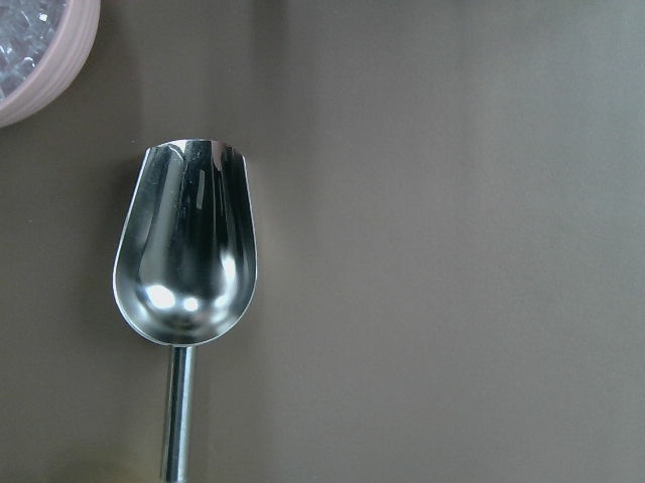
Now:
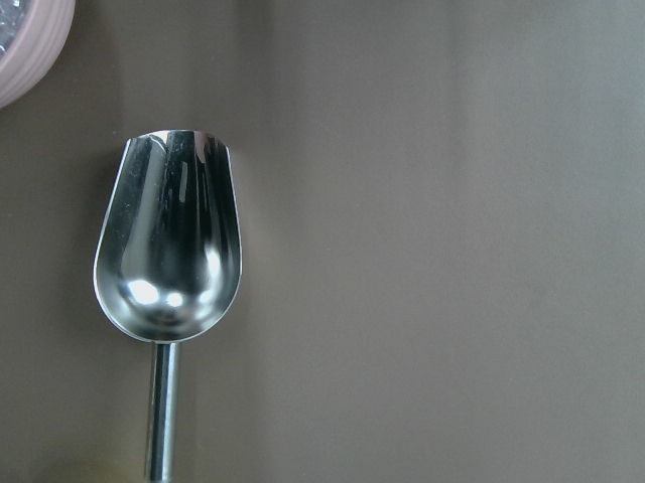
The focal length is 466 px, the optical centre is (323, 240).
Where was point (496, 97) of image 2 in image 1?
[504, 109]
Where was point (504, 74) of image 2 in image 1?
[512, 87]
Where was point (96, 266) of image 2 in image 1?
[115, 271]
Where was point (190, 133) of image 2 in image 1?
[208, 142]
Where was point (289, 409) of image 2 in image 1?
[300, 412]
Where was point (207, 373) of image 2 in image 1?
[220, 377]
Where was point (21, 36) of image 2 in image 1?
[51, 50]
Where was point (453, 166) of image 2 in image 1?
[461, 176]
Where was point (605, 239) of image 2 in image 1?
[610, 248]
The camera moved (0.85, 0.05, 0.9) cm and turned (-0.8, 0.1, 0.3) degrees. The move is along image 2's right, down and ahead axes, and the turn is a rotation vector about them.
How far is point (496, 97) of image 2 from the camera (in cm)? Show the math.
Same point in image 1: (504, 109)
Lens distortion: small
With the camera's turn undone = (504, 109) rotated by (0.8, -0.1, -0.3) degrees = (503, 101)
Disparity in x = 503 − 496 = 7 px, too small to triangulate
Depth ≈ 34.7 cm
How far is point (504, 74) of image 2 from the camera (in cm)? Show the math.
Same point in image 1: (512, 87)
Lens distortion: small
With the camera's turn undone = (512, 87) rotated by (0.8, -0.1, -0.3) degrees = (511, 79)
Disparity in x = 511 − 504 = 7 px, too small to triangulate
Depth ≈ 34.5 cm
